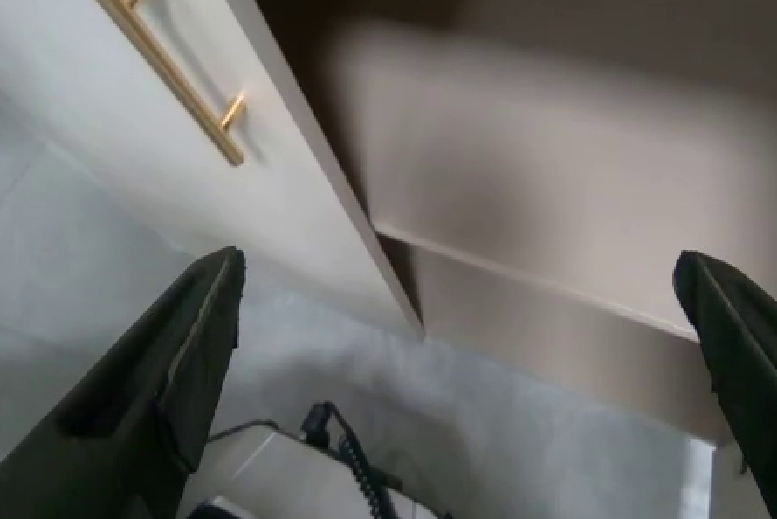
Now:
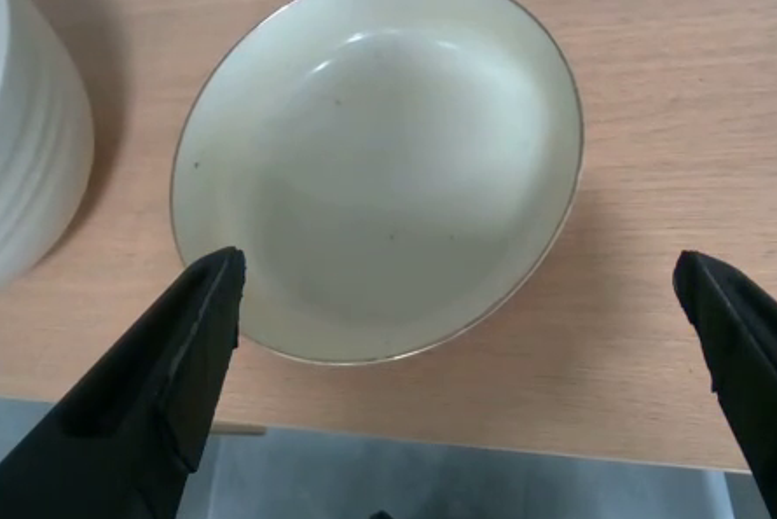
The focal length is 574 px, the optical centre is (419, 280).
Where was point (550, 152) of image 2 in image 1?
out of view
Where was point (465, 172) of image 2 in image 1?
out of view
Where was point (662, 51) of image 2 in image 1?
out of view
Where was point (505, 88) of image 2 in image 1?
out of view
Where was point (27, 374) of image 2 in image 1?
out of view
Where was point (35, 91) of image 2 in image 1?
out of view
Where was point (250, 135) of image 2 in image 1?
out of view
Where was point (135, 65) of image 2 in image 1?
out of view
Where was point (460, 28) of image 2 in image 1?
out of view
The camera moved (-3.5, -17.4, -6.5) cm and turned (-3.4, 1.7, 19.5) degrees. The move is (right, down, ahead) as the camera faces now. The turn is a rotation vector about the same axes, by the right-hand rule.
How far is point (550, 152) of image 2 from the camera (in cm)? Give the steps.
In image 1: out of view, so can't triangulate
Estimated depth ≈ 20.9 cm
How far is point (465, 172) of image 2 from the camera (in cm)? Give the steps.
In image 1: out of view, so can't triangulate
Estimated depth ≈ 22.5 cm
